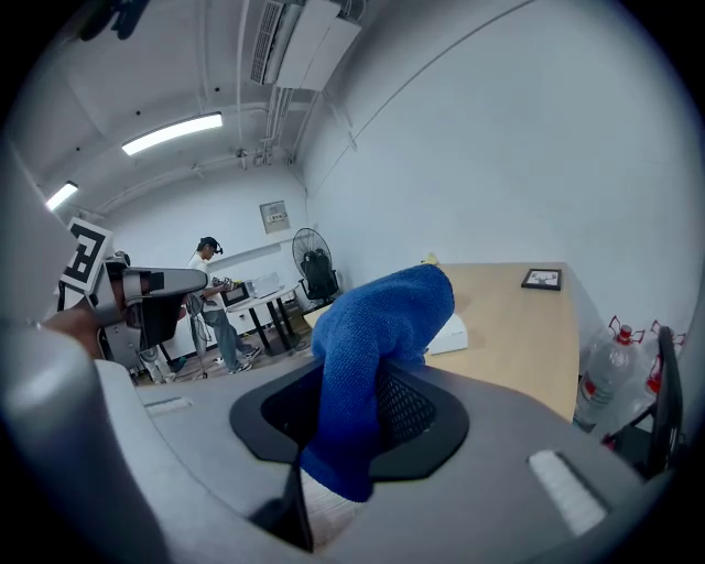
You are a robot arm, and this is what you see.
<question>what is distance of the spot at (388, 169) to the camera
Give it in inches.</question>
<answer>51.0 inches</answer>
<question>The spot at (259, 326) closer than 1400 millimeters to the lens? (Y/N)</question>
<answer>N</answer>
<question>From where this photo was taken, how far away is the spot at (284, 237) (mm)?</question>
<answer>3082 millimeters</answer>
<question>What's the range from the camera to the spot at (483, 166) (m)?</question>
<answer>0.694 meters</answer>
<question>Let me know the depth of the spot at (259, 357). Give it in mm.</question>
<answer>1896 millimeters</answer>
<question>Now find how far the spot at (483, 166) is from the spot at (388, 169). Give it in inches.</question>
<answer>31.8 inches</answer>
